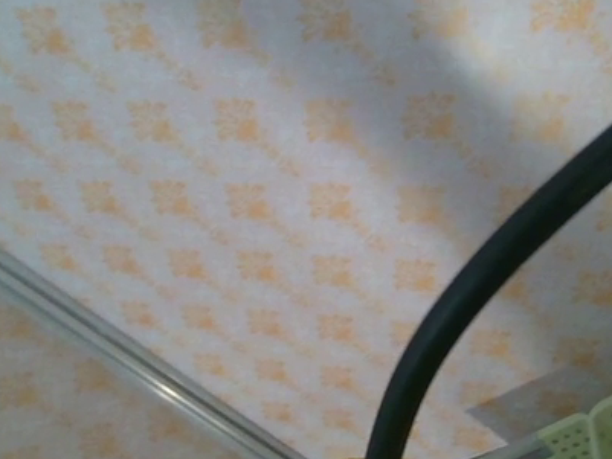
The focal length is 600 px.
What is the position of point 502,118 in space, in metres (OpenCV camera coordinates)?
(0.169, -0.096, 0.500)

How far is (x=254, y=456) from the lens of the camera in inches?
35.83

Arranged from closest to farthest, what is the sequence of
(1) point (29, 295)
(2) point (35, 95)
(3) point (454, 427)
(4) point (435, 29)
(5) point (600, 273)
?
(4) point (435, 29) < (5) point (600, 273) < (2) point (35, 95) < (3) point (454, 427) < (1) point (29, 295)

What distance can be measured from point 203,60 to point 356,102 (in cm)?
14.6

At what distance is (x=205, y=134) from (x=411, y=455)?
0.54 meters

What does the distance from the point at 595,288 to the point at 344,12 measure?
35.8 centimetres

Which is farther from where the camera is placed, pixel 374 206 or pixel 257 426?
pixel 257 426

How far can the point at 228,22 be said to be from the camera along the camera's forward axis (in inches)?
21.05

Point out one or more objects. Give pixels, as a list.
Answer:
- black cable [539, 208]

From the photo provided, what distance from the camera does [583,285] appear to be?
22.47 inches

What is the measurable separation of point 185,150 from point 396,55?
249 mm

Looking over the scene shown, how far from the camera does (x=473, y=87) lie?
49.4 centimetres

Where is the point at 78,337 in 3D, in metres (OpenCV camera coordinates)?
(-0.310, 0.150, 0.854)

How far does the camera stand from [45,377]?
811mm

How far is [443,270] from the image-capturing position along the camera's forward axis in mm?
621

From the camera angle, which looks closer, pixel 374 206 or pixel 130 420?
pixel 374 206

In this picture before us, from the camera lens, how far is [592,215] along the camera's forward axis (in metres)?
0.52

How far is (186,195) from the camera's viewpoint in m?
0.68
